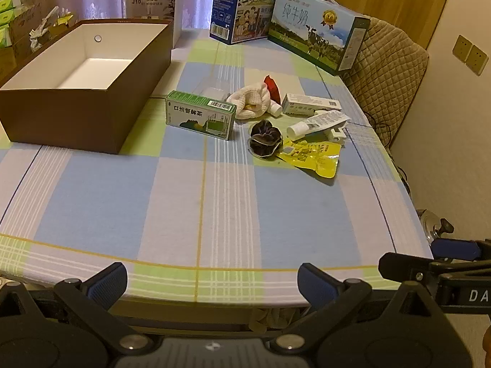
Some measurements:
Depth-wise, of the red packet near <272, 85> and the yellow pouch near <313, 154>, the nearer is the yellow pouch.
